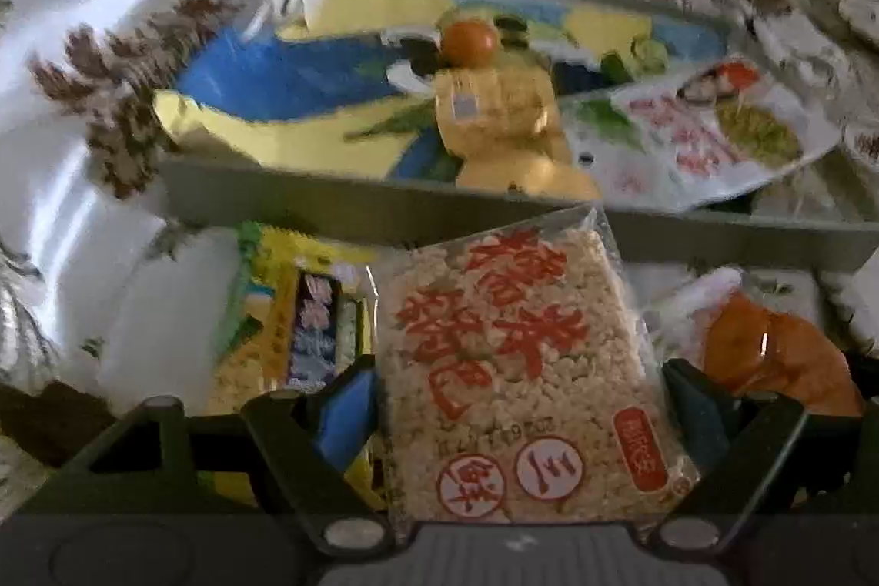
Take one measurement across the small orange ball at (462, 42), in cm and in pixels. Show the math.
Physical size ≈ 3.7 cm
Opposite edges: (439, 42), (500, 42)
Size in pixels = 500 - 439 = 61 px
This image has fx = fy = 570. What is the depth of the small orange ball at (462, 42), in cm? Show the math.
Distance from the camera = focal length * physical size / size in pixels = 570 * 3.7 / 61 = 34.6 cm
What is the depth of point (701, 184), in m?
0.266
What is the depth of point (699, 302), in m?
0.203
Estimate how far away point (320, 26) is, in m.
0.342
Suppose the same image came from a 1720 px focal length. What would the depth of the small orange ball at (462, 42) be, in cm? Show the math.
Distance from the camera = focal length * physical size / size in pixels = 1720 * 3.7 / 61 = 104.3 cm
